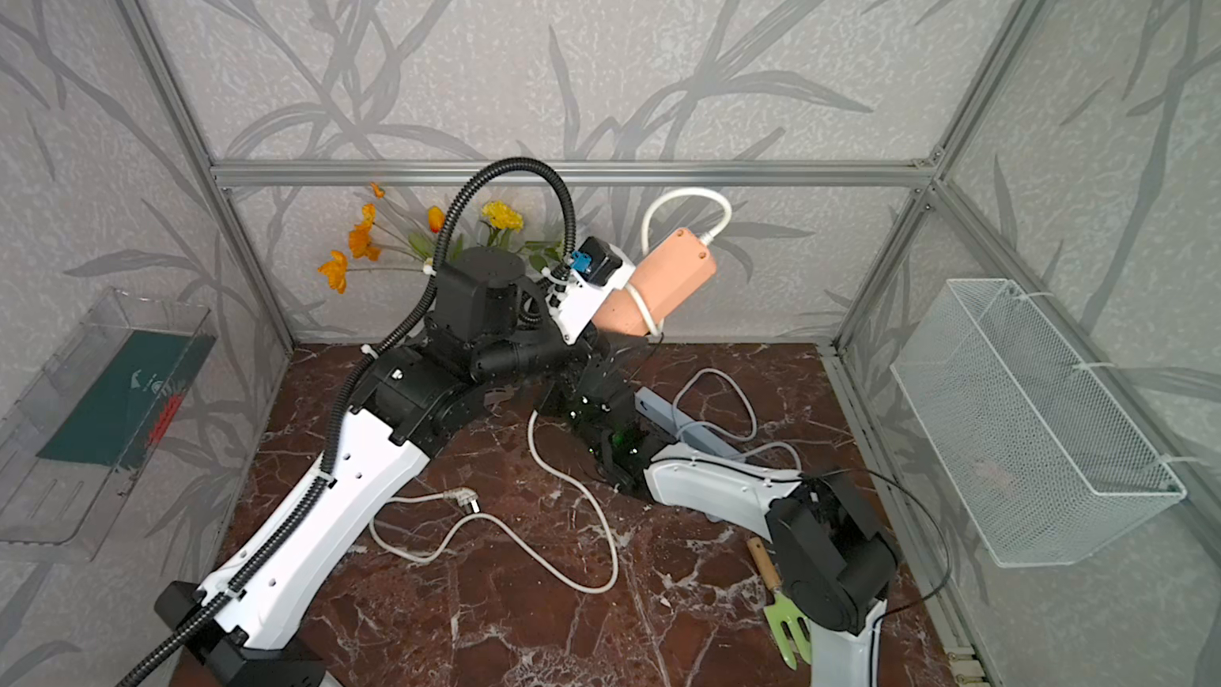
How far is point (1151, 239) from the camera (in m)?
0.650
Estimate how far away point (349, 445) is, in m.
0.443
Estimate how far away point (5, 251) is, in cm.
62.0
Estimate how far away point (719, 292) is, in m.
1.183
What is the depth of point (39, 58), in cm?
66.0
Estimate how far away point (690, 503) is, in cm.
64.7
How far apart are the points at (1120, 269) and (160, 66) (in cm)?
126.3
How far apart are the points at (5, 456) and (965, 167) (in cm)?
134.5
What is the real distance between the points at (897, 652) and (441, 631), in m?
0.661
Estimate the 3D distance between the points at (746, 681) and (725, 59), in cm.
89.2
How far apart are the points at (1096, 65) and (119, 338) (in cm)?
129.5
